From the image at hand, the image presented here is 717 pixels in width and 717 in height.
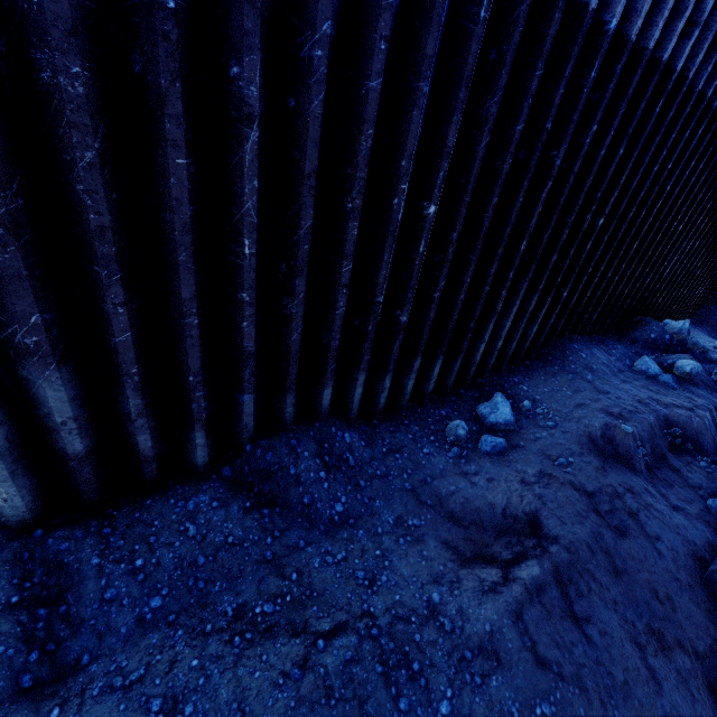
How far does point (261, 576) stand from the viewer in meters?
3.59

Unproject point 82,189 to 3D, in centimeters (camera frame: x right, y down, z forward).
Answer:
(-172, -105, 223)

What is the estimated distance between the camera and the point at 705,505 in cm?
572

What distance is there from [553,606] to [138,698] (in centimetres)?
405

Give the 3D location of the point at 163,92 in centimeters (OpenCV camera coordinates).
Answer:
(-120, -163, 219)

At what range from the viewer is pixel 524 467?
518 centimetres

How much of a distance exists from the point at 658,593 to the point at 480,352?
3876 millimetres

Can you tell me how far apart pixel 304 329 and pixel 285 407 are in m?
1.00

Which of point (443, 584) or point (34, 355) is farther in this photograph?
point (443, 584)

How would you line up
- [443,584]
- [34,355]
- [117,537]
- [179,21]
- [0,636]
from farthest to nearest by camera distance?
[443,584]
[117,537]
[0,636]
[34,355]
[179,21]

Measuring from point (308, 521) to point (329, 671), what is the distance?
133 cm

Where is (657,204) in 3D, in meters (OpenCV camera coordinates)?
(5.75, -2.97, 6.90)

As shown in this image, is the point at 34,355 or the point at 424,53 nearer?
the point at 34,355

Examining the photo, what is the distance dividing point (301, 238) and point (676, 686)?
634cm

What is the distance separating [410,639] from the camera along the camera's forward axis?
3.43 metres

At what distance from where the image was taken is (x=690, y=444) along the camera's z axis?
21.7ft

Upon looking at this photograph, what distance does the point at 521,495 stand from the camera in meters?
4.79

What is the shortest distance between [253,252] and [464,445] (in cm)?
408

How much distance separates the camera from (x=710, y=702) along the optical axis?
413 cm

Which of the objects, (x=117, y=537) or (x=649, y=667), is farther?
(x=649, y=667)

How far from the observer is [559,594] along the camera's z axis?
160 inches

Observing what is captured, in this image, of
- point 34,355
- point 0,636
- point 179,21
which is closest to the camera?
point 179,21

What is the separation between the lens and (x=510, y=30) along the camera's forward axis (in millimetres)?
3295
